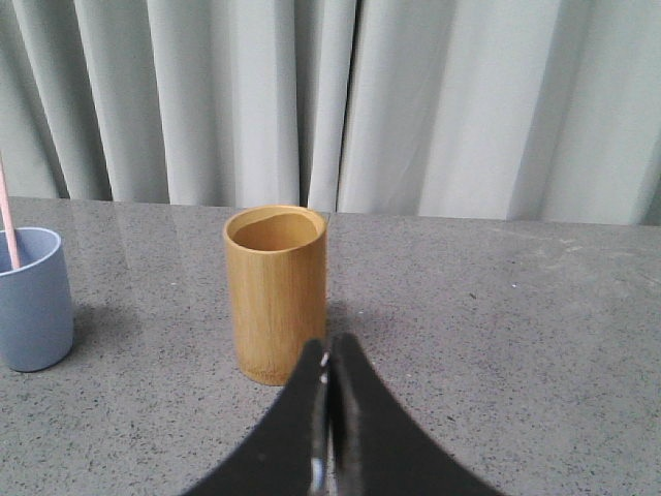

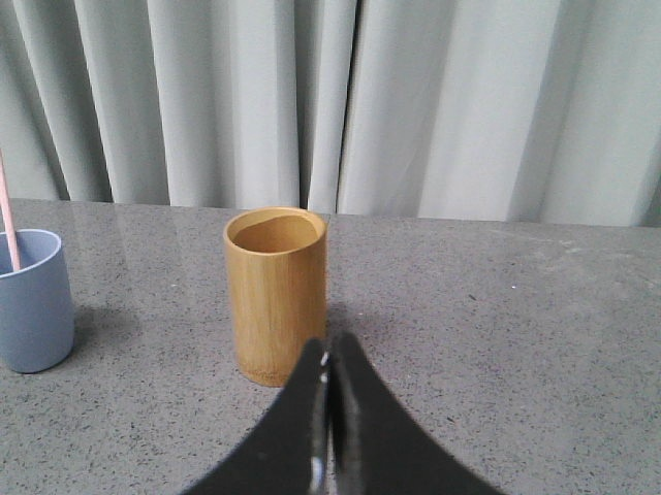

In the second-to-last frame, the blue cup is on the left.
